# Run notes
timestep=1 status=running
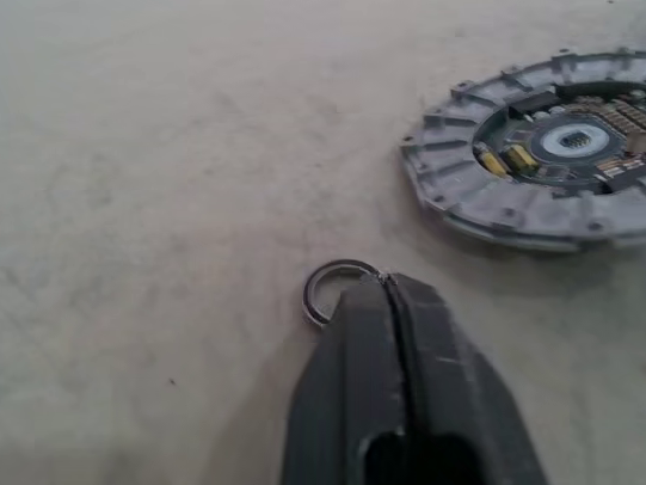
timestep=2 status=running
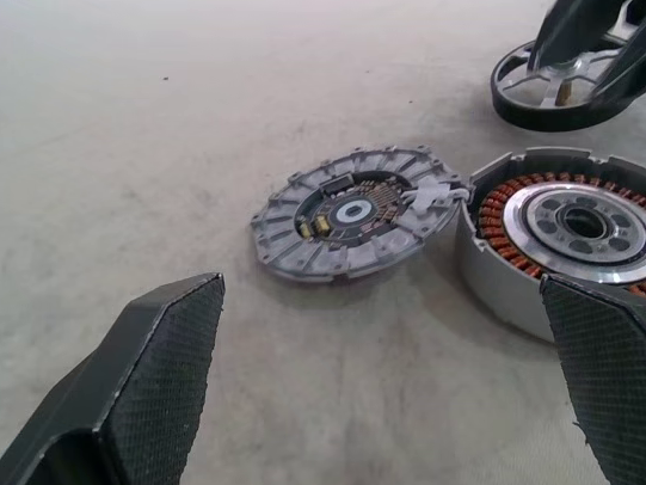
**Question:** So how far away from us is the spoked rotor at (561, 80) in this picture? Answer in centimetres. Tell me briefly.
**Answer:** That's 25.2 centimetres.

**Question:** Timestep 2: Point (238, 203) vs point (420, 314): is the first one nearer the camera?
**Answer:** No

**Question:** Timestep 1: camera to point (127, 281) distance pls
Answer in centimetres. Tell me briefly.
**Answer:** Estimated at 11.6 centimetres.

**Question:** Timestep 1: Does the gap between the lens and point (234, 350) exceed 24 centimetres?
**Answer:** No

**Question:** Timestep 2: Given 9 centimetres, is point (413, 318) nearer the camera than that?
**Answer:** No

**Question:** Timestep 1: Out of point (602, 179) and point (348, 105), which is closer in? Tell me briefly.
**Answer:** Point (602, 179) is closer.

